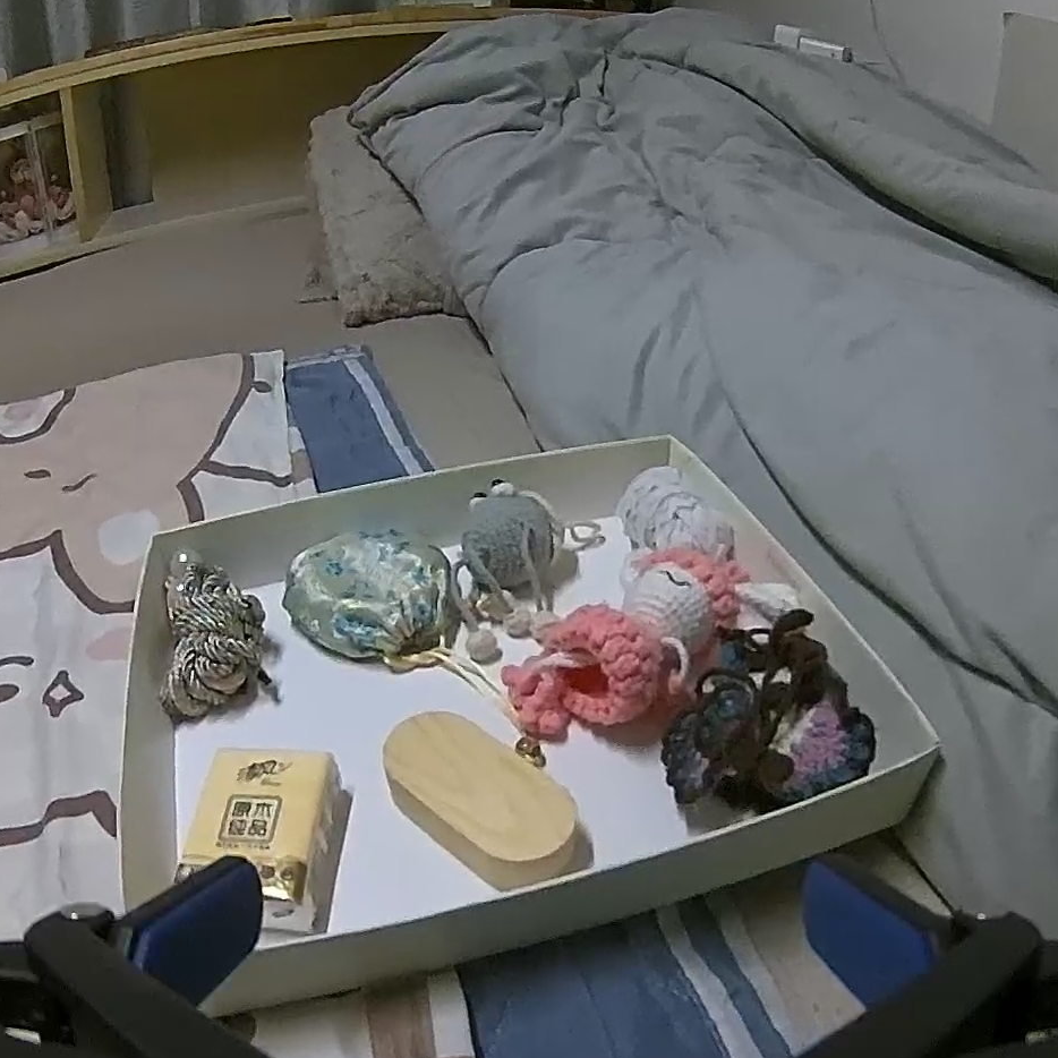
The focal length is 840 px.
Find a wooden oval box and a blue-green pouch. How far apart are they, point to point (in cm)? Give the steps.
Wooden oval box: at (484, 804), depth ≈ 32.9 cm
Blue-green pouch: at (365, 595), depth ≈ 41.7 cm
Gap across the image ≈ 11.1 cm
Depth gap = 41.7 − 32.9 = 8.8 cm
Straight-line distance = √(gap across the image² + depth gap²) = √(11.1² + 8.8²) = 14.2 cm
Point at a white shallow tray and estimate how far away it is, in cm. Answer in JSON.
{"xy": [150, 742], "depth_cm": 35.1}
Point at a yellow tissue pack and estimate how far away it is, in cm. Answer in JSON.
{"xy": [263, 821], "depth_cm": 31.6}
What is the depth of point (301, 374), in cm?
68.8
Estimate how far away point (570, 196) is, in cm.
70.1
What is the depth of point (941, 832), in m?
0.32
